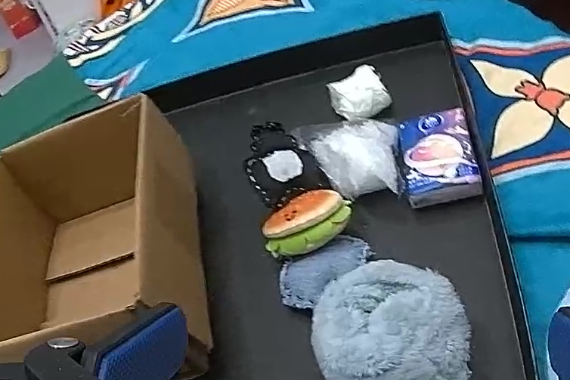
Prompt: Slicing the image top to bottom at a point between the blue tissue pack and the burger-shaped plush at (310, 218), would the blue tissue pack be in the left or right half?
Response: right

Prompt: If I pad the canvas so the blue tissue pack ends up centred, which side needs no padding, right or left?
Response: left

